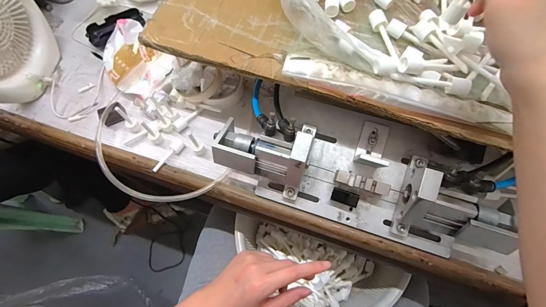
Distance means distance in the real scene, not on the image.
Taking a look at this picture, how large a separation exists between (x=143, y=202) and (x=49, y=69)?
0.660m

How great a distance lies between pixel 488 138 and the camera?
304 mm

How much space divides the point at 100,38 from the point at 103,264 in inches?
34.96

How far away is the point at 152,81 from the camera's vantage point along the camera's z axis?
0.481 m

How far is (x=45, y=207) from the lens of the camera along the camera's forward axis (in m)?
1.184

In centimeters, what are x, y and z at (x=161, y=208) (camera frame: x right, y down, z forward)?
(-44.5, 21.9, 111.0)

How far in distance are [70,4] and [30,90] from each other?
0.804 feet

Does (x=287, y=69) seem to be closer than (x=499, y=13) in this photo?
No

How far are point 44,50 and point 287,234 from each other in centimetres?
61.2

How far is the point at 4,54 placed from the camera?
1.534 feet

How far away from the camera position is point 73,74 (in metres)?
0.545

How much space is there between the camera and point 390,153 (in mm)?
398

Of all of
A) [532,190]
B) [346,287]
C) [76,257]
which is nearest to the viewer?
[532,190]

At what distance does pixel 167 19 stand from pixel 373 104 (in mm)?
306

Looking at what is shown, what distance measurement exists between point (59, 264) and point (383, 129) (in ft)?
4.105

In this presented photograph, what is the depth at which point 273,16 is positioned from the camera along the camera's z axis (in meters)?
0.386

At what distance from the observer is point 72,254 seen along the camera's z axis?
3.523 feet

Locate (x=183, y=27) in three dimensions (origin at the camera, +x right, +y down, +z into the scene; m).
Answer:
(-0.124, -0.174, 0.386)

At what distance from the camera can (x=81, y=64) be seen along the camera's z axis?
1.817ft

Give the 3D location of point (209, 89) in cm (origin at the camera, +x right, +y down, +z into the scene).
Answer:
(-10.6, -10.7, 46.2)

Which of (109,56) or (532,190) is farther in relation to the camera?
(109,56)

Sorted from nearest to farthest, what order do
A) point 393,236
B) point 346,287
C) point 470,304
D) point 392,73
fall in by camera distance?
point 392,73
point 393,236
point 346,287
point 470,304

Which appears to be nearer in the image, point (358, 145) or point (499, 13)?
point (499, 13)
